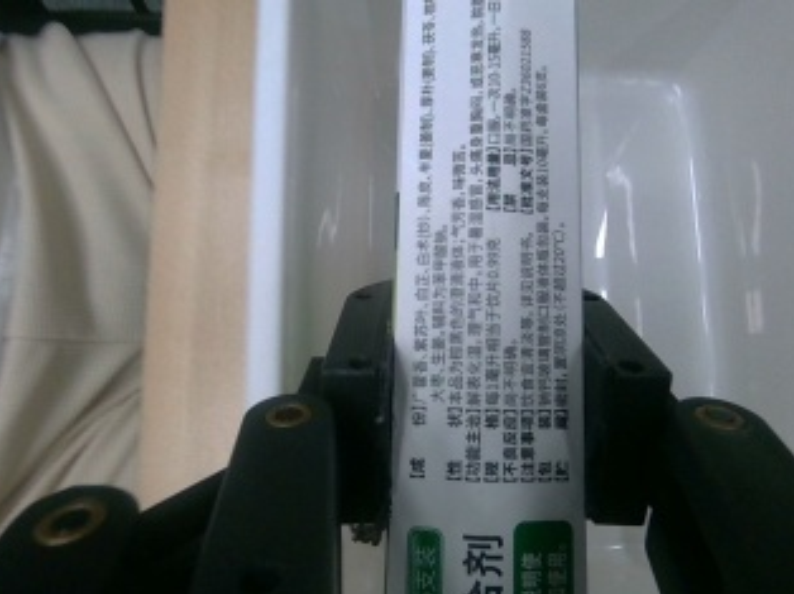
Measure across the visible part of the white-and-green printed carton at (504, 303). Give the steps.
Actual size ≈ 2.9 cm
Edge pixels: (393, 303), (580, 303)
Apparent size = 580 − 393 = 187 px
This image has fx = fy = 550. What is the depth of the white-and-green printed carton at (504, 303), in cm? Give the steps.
Distance from the camera = focal length × actual size / apparent size = 550 × 2.9 / 187 = 8.5 cm
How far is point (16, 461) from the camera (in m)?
0.263
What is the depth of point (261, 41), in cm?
13.2
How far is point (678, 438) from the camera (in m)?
0.069
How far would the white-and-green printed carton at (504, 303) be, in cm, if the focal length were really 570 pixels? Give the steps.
Distance from the camera = focal length × actual size / apparent size = 570 × 2.9 / 187 = 8.8 cm
